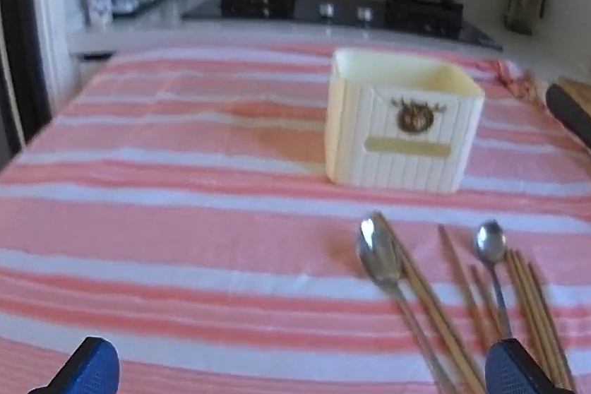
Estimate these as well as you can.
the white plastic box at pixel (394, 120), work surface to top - 12 centimeters
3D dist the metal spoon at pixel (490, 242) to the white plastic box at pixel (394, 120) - 16 centimeters
